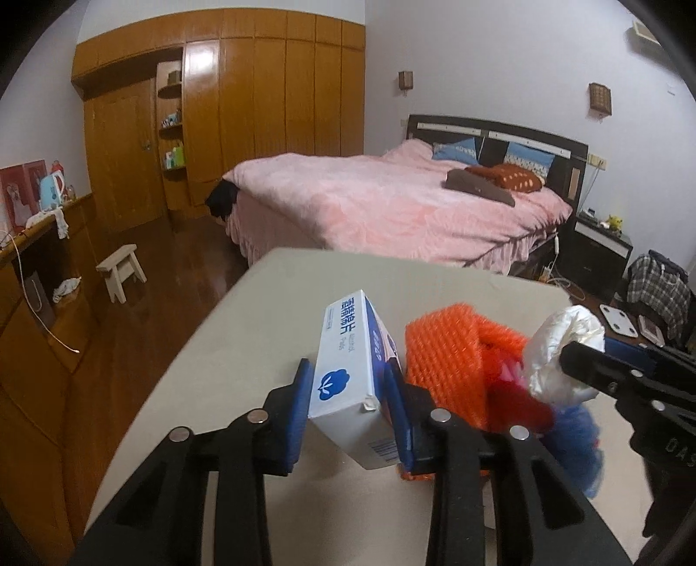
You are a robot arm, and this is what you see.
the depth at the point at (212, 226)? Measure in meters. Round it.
Close to 2.21 meters.
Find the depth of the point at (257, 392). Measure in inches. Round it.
About 9 inches.
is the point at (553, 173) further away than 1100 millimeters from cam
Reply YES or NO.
YES
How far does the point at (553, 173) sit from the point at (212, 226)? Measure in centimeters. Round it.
Close to 296 centimeters.
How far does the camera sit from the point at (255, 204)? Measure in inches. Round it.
The camera is 43 inches from the point at (255, 204).
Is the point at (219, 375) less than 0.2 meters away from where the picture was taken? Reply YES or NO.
NO
